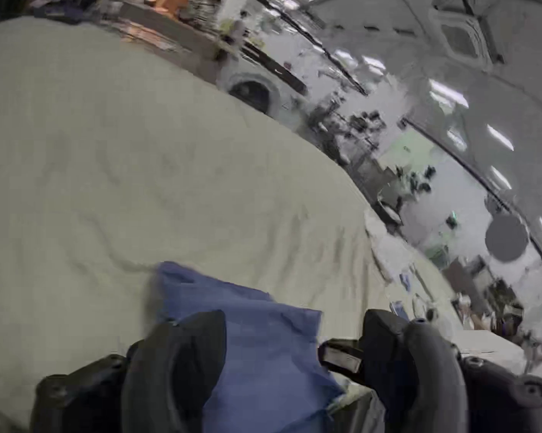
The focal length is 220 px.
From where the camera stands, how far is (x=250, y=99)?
146.8 centimetres

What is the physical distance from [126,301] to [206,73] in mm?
1537

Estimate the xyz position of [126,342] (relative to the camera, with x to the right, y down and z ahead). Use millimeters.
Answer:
(-130, 110, 146)

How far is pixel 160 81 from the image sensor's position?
52.9 cm

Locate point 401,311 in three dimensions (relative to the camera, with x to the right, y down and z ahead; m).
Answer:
(0.355, 0.269, 0.496)

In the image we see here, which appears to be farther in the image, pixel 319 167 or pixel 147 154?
pixel 319 167

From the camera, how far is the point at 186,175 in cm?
34.9

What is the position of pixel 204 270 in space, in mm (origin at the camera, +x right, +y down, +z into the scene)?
(-83, 67, 257)

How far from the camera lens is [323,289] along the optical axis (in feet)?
1.255

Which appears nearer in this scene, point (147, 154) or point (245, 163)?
point (147, 154)

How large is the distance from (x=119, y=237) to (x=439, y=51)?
831.6 centimetres

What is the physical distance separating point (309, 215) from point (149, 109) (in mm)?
460

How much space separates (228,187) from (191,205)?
10.8 cm

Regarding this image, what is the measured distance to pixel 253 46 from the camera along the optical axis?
116.0 centimetres

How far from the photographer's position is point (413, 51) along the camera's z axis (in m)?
4.675

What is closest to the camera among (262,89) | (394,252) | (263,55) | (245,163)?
(245,163)

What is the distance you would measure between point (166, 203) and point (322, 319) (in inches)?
11.75

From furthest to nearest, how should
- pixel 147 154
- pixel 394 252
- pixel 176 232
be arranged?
pixel 394 252, pixel 147 154, pixel 176 232

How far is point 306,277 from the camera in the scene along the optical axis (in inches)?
14.80

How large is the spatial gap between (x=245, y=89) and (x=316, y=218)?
4.219 ft

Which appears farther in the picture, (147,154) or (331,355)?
(147,154)

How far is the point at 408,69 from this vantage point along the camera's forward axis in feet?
15.813

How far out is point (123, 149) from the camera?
28.2cm
